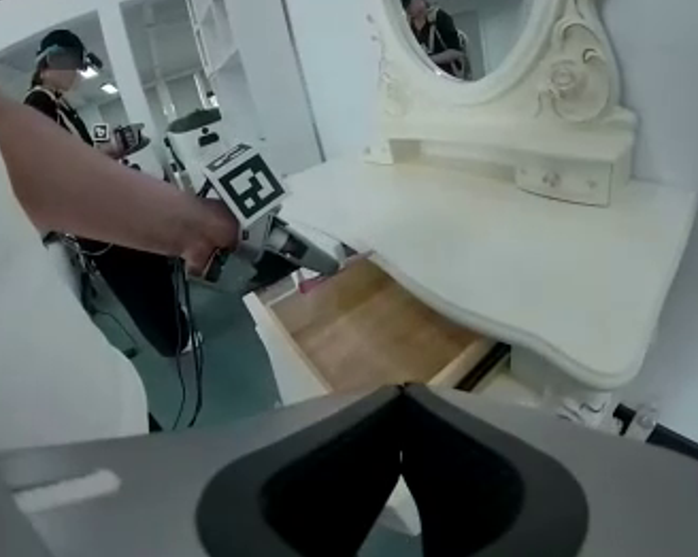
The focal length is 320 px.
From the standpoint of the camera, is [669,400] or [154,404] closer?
[669,400]

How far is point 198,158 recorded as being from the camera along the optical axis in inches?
92.11

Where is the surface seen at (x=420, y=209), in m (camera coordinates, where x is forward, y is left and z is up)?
(0.579, -0.132, 0.129)

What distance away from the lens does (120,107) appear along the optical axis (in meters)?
2.331

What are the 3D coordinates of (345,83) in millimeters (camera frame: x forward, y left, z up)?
(1083, 33, 728)

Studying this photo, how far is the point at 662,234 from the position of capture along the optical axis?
308 mm

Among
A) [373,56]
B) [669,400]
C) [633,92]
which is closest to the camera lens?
[633,92]

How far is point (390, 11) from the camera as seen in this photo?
0.672 m

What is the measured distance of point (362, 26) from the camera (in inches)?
33.17

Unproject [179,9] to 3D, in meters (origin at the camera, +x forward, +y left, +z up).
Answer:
(2.722, 2.020, 2.859)

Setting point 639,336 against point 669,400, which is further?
point 669,400

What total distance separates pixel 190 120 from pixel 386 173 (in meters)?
2.245

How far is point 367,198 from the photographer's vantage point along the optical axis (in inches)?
27.41

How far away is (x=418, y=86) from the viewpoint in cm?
73.2

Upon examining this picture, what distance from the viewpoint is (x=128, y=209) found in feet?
0.947

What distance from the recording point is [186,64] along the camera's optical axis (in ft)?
11.077

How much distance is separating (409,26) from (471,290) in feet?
2.493

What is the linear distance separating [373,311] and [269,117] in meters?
1.177

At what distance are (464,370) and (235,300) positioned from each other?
179.3 centimetres

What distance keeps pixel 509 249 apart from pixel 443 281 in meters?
0.108

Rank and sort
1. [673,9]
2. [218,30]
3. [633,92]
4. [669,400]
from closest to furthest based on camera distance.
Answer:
[673,9], [633,92], [669,400], [218,30]

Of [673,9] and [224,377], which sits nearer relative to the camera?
[673,9]

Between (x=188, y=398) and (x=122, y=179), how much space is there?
1.398m
